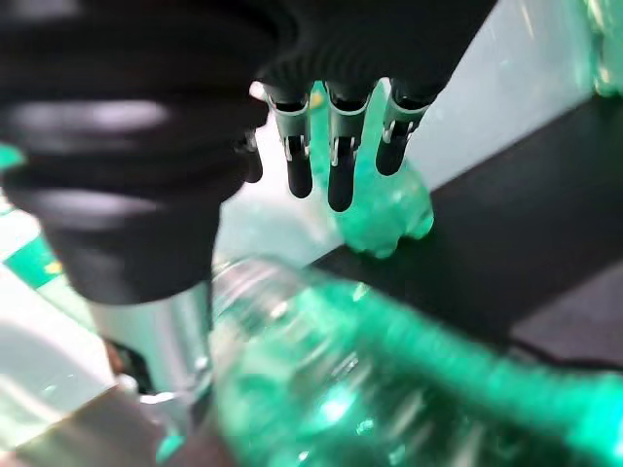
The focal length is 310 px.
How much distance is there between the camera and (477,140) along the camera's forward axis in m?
0.362

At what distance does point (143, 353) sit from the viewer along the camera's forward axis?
70 mm

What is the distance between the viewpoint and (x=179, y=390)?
0.076 meters

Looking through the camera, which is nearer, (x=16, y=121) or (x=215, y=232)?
(x=16, y=121)

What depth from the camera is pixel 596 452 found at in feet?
0.395

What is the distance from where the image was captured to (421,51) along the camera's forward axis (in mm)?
70

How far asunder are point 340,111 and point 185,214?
104mm

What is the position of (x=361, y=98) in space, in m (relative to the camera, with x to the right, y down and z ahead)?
(0.027, -0.062, 0.127)

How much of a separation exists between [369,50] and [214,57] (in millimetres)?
37

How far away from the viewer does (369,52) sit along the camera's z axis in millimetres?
67

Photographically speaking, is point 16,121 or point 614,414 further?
point 614,414

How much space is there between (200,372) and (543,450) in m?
0.145

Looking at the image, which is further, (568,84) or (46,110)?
(568,84)

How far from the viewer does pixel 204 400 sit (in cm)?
8.2

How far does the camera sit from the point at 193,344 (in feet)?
0.244

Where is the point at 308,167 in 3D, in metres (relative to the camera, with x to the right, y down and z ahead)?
(0.006, -0.045, 0.172)
